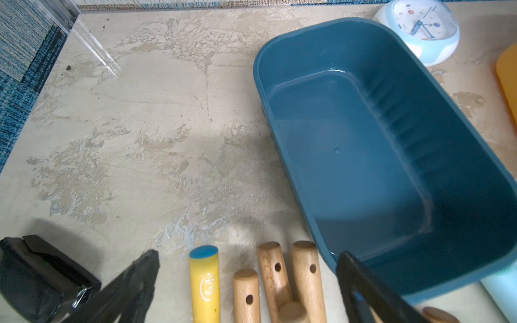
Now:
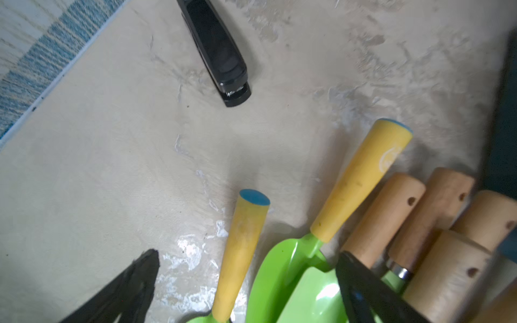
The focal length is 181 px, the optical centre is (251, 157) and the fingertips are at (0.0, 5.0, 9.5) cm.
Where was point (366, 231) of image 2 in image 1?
out of view
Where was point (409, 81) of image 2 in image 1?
[220, 179]
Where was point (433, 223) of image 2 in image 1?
[274, 304]
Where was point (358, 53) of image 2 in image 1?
[174, 184]
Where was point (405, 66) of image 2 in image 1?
[212, 171]
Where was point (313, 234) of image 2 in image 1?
out of view
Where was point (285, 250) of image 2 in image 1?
out of view
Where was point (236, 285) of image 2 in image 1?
out of view
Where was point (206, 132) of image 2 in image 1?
out of view
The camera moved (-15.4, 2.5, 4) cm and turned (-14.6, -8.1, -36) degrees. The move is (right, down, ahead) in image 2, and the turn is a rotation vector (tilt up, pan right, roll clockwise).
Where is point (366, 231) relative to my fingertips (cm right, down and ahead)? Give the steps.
Match in image 1: out of view, so can't triangulate
Estimated depth: about 14.3 cm
Right of the camera: about 9.1 cm
Down from the camera: about 5.5 cm
From the fingertips = (right, down, depth) - fingertips = (9.1, 5.5, 14.3) - (0.0, 5.0, 9.5) = (9.1, 0.5, 4.8) cm
Would the fingertips close on that exact spot? no
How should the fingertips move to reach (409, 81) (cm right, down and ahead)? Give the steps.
Match in image 1: (220, 179)
Lens distortion: small
Corrected for the turn = (220, 179) rotated by (14.6, 8.1, 36) degrees = (251, 121)
Disparity in x = 251 - 409 = -158 px
Pixels from centre = 251 - 251 = 0 px
Depth = (focal length * move right - pixels from centre * move ahead) / disparity = (181 * (-15.4) - 0 * 4) / (-158) = (-2787.4 - 0) / (-158) = -2787.4 / (-158) = 17.6 cm
Right of the camera: about 15.4 cm
Down from the camera: about -6.9 cm
From the fingertips = (right, down, depth) - fingertips = (15.4, -6.9, 17.6) - (0.0, 5.0, 9.5) = (15.4, -11.9, 8.1) cm
Would the fingertips close on that exact spot? no
